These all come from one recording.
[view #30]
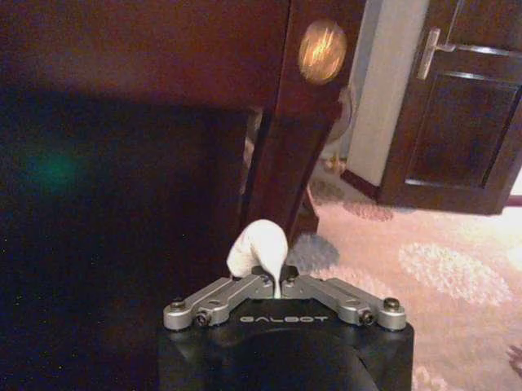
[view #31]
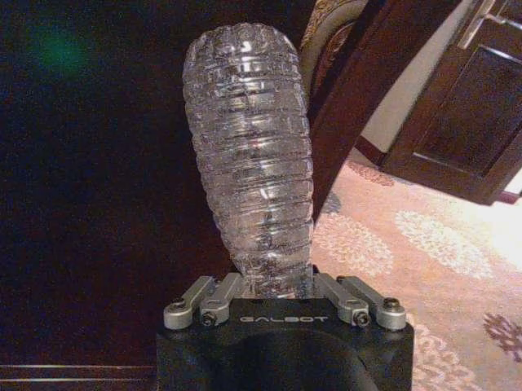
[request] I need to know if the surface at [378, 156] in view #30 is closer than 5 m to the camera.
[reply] Yes.
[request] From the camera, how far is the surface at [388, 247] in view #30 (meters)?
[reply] Maybe 1.49 m.
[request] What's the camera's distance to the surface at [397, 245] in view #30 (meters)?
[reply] Maybe 1.53 m.
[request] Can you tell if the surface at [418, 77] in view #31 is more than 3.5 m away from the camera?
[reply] No.
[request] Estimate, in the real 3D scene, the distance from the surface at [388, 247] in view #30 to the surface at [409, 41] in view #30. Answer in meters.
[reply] Looks like 1.21 m.
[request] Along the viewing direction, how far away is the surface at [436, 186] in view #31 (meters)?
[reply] Looks like 2.05 m.
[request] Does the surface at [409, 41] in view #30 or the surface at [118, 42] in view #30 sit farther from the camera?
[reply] The surface at [409, 41] in view #30.
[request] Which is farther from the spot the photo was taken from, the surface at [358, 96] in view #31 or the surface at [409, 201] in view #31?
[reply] The more distant is the surface at [409, 201] in view #31.
